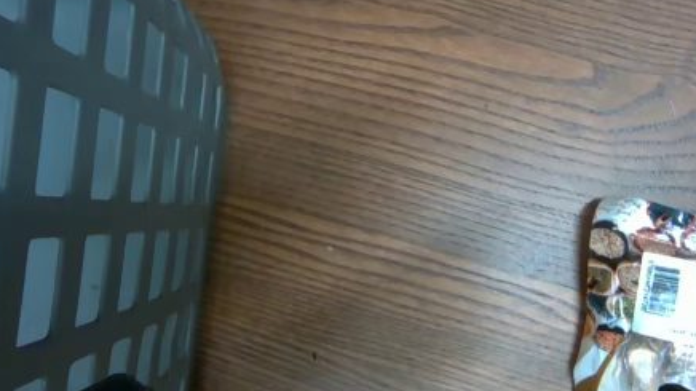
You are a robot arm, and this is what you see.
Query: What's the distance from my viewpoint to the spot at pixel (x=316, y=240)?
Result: around 30 centimeters
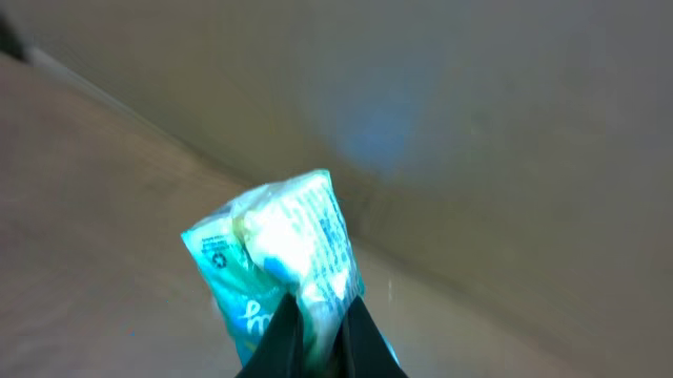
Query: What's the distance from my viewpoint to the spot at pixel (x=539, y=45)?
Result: around 21 centimeters
